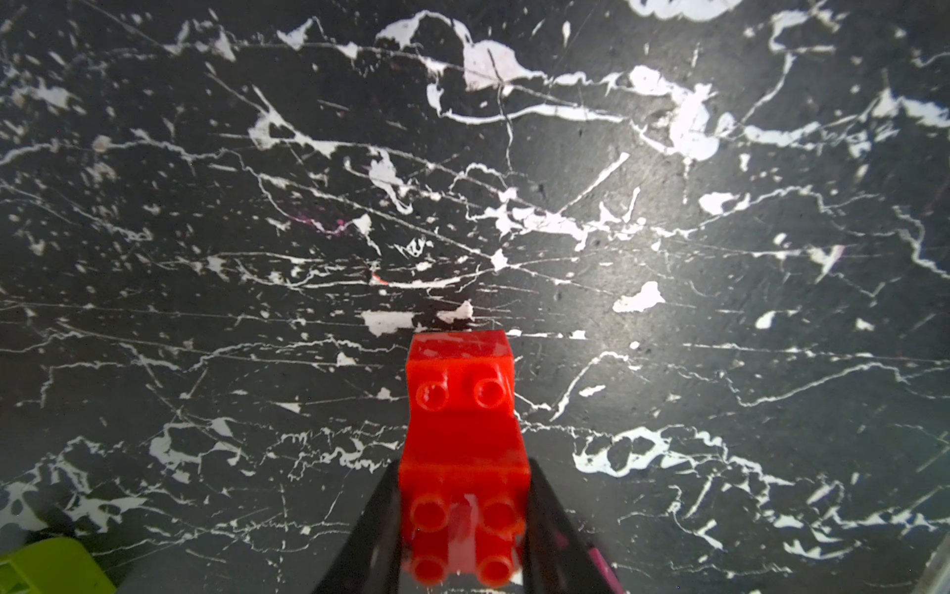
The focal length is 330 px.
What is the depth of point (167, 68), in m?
0.106
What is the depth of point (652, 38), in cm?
10.5
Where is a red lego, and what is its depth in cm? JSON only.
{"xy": [463, 467], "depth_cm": 7.4}
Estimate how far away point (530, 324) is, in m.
0.132
